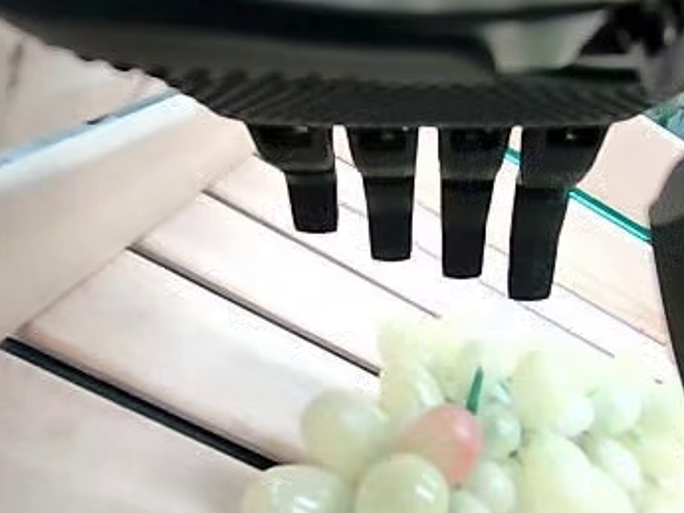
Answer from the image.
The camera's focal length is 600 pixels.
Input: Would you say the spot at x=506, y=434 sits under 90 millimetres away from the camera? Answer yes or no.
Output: no
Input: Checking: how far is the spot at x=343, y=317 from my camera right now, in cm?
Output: About 23.8 centimetres.
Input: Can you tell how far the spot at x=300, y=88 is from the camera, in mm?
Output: Close to 71 millimetres.
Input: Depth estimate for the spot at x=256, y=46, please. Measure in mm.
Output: It's about 61 millimetres away.
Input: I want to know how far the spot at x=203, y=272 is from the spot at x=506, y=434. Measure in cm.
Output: I'd say 12.2 centimetres.
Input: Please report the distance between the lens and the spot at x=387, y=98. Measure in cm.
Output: Its depth is about 7.2 centimetres.
